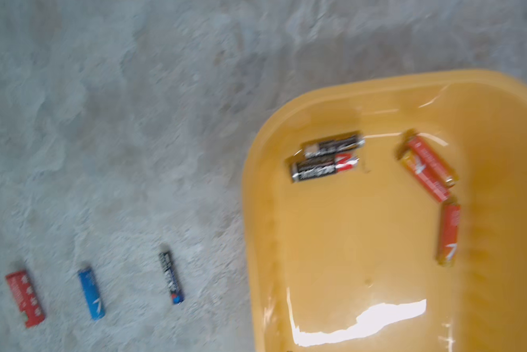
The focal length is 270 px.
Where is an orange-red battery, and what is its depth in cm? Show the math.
Location: (416, 167)
Edge pixels: (404, 153), (446, 199)
Span in the image = √((446 - 404)² + (199 - 153)²) = 62 px
Physical span ≈ 4.3 cm
Distance = focal length × physical span / span in the image = 270 × 4.3 / 62 = 18.7 cm
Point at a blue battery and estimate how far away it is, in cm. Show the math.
Location: (86, 275)
Edge pixels: (83, 265), (99, 318)
Span in the image = √((99 - 83)² + (318 - 265)²) = 55 px
Physical span ≈ 4.5 cm
Distance = focal length × physical span / span in the image = 270 × 4.5 / 55 = 22.1 cm
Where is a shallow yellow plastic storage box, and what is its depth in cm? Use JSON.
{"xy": [424, 344], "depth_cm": 21.3}
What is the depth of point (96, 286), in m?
0.23
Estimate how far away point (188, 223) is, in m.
0.22
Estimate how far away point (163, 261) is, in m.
0.22
